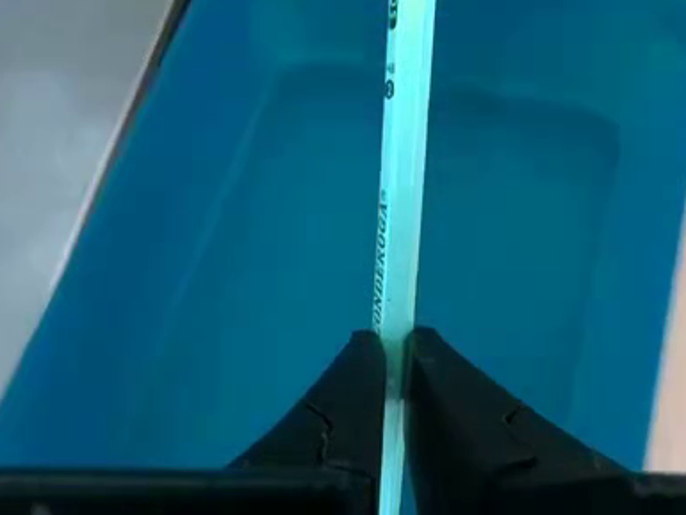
Measured from the camera, the spot at x=401, y=344 is 0.10 metres away.
Judging by eye, the spot at x=56, y=154 is 0.29 metres from the camera.
distance from the spot at x=585, y=91 to the spot at x=163, y=25 is roughly 0.22 metres
Seen from the camera, the spot at x=163, y=25 lies at a depth of 0.31 metres.
From the spot at x=672, y=364 to the spot at x=56, y=154 it is 0.29 metres.
The spot at x=585, y=91 is at a depth of 0.25 metres.
